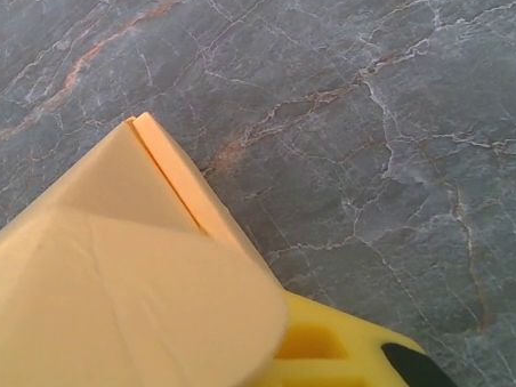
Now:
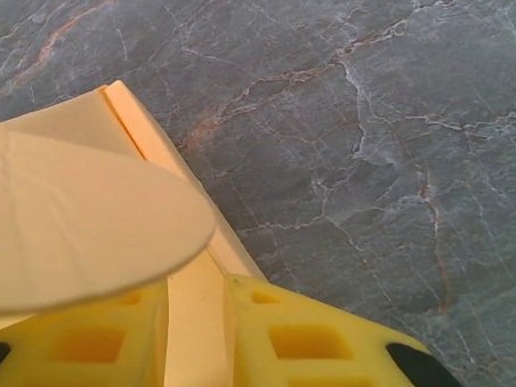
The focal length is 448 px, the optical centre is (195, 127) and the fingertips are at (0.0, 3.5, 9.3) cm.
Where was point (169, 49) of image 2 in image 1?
[193, 73]
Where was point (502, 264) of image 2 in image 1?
out of view
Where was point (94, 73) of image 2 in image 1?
[119, 98]
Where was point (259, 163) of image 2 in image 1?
[288, 185]
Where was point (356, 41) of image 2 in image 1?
[379, 61]
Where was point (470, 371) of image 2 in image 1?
out of view
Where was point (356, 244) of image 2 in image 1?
[390, 264]
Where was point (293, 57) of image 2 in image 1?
[317, 78]
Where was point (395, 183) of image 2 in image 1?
[426, 202]
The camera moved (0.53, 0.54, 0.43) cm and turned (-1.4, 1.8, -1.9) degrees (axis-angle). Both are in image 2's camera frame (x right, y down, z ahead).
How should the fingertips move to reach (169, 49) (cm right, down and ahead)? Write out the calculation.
In image 1: (193, 73)
Lens distortion: small
Without the rotation = (193, 73) rotated by (1.4, -1.8, 1.9) degrees = (181, 62)
Parallax in y = 62 - 49 = 13 px
Pixels from centre = 62 - 127 = -65 px
Depth = (focal length * move down - pixels from centre * move ahead) / parallax = (448 * 0.54 - (-65) * 0.43) / 13 = (241.92 - (-27.95)) / 13 = 269.87 / 13 = 20.8 cm
Right of the camera = (x - centre x) * depth / focal length = (169 - 195) * 20.8 / 448 = -1.2 cm
Down from the camera = (y - centre y) * depth / focal length = (49 - 127) * 20.8 / 448 = -3.6 cm
From the fingertips = (right, down, depth) - fingertips = (-1.2, -3.6, 20.8) - (0.0, 3.5, 9.3) = (-1.2, -7.1, 11.5) cm
Between the fingers? no
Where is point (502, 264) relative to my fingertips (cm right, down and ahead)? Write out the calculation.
In image 1: out of view, so can't triangulate
Estimated depth ≈ 12.5 cm
Right of the camera ≈ 8.7 cm
Down from the camera ≈ 3.9 cm
From the fingertips = (right, down, depth) - fingertips = (8.7, 3.9, 12.5) - (0.0, 3.5, 9.3) = (8.7, 0.4, 3.2) cm
Between the fingers? no
